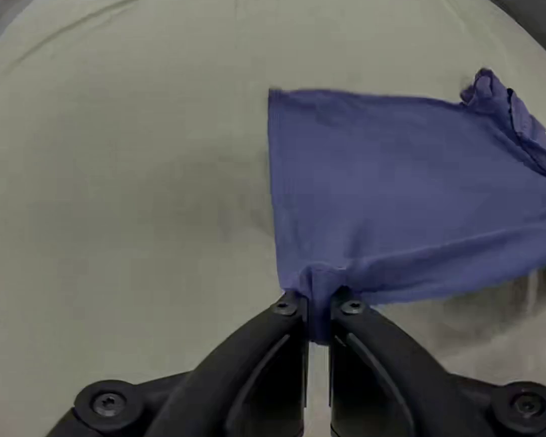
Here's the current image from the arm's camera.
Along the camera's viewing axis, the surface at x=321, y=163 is 349 millimetres out.
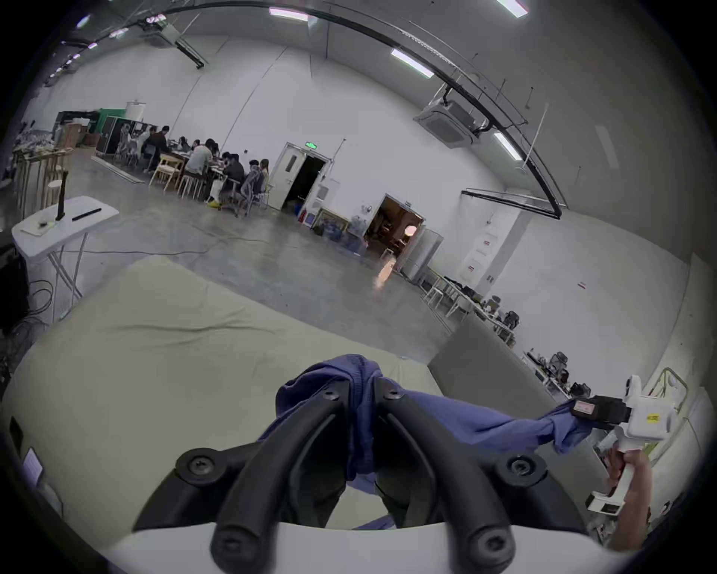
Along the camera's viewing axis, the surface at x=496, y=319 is 4264 millimetres out.
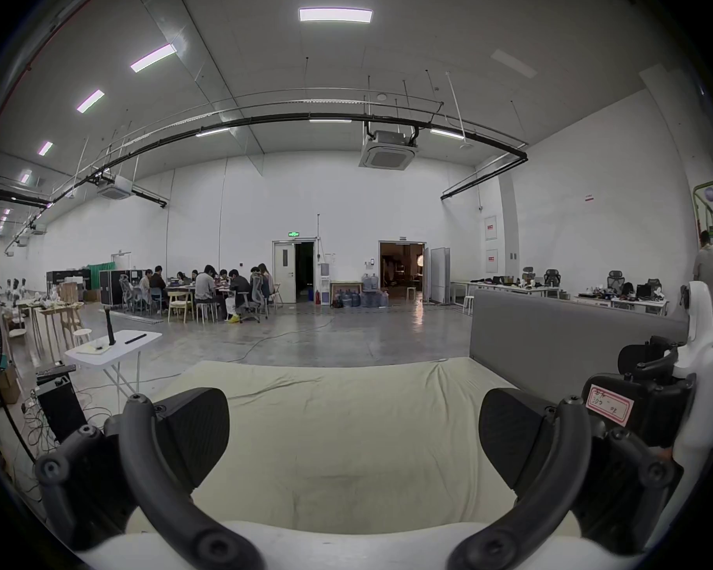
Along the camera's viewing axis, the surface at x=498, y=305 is 1169 millimetres out.
